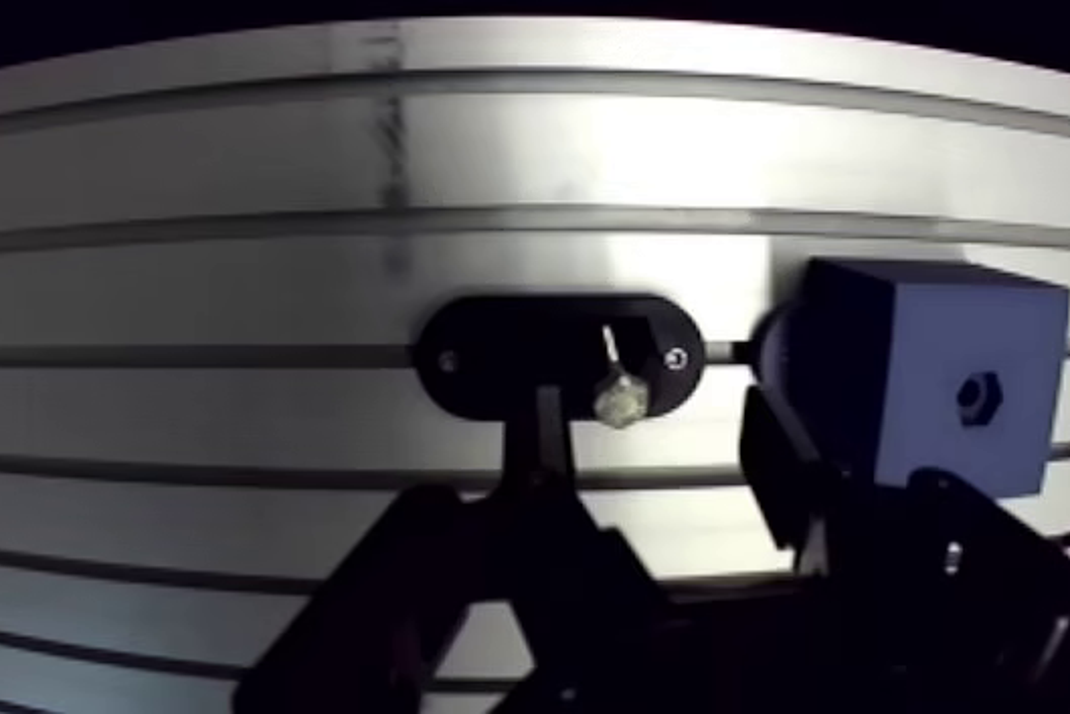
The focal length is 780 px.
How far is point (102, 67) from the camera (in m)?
0.259
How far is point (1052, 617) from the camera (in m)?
0.090
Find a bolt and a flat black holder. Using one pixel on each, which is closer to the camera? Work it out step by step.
Bolt: pixel (615, 387), depth ≈ 23.6 cm
Flat black holder: pixel (476, 352), depth ≈ 27.3 cm
Comparison: 23.6 < 27.3
Closer: bolt
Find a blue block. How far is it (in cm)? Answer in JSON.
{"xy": [921, 359], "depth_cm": 21.5}
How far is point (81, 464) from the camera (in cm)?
29.9
